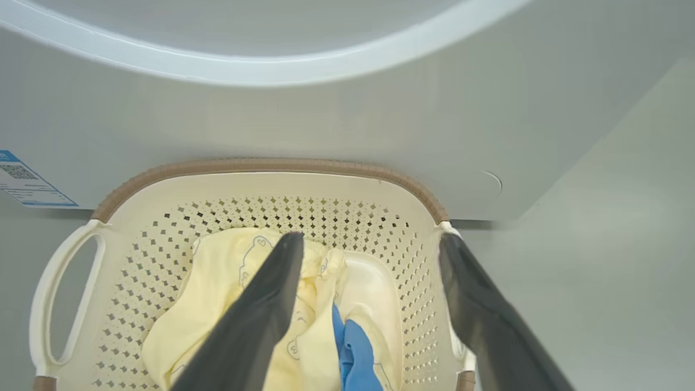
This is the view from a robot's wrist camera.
What's the z-distance of the point at x=573, y=23 from the camera? Answer in a sentence.
The distance from the camera to the point at x=573, y=23 comes out to 20.4 centimetres.

What depth does the camera see the point at x=453, y=126 at? Answer in a sentence.
The distance from the camera to the point at x=453, y=126 is 28.8 centimetres.

Please tell me the depth of the point at x=172, y=339 as seen from the camera. Answer in a sentence.
Seen from the camera, the point at x=172, y=339 lies at a depth of 35.1 centimetres.

For this image, determine the depth of the point at x=440, y=152. Answer in a sentence.
Looking through the camera, the point at x=440, y=152 is about 31.7 centimetres away.

How far does the camera sit from the point at x=542, y=157? Answer in a sentence.
The distance from the camera to the point at x=542, y=157 is 32.2 centimetres.

